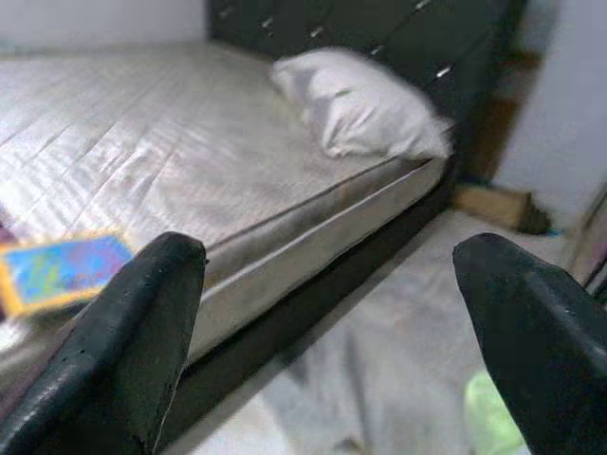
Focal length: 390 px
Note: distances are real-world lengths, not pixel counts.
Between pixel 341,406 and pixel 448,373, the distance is 11 inches.
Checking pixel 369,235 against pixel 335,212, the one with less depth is pixel 335,212.
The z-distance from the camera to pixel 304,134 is 43 inches.
